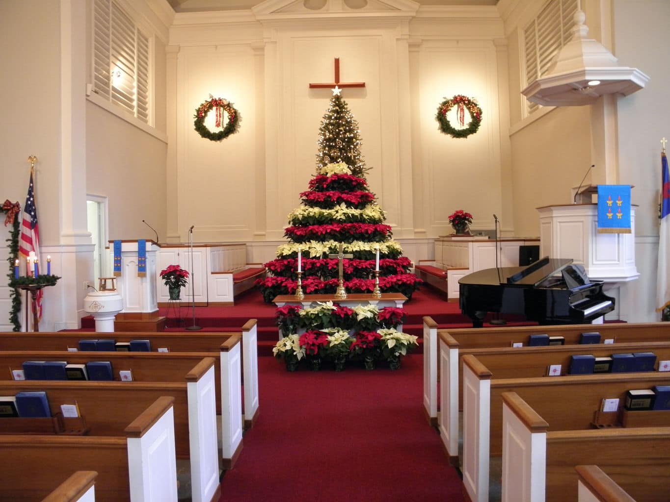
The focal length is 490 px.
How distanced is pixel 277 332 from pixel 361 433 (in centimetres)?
298

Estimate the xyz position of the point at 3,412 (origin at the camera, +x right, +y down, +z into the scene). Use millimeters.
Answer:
(-1710, 835, 2545)

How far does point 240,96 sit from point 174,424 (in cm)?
1008

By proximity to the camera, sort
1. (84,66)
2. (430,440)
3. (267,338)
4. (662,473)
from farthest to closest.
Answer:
(84,66), (267,338), (430,440), (662,473)

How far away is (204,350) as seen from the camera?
386cm

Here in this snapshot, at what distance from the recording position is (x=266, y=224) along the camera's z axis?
11.5 m

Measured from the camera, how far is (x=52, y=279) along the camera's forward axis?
21.2 ft

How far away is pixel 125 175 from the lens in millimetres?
9344

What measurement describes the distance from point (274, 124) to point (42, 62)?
197 inches

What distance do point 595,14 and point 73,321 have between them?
8.79m

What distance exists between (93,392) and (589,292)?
4.92m

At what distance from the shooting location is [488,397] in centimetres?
254

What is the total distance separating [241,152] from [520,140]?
631cm

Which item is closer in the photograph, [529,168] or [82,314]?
[82,314]

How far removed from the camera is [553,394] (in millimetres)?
2541

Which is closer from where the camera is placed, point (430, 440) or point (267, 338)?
point (430, 440)

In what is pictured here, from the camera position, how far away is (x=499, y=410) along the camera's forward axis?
9.05 feet

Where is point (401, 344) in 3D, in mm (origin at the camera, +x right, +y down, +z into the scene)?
(700, 986, 5172)

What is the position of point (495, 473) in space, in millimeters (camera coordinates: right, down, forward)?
(969, 1347, 2984)

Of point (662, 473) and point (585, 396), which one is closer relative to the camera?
point (662, 473)

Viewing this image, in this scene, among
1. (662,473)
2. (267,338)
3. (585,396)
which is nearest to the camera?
(662,473)

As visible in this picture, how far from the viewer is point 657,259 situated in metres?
6.88

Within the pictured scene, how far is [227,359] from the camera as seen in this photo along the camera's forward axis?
3281mm
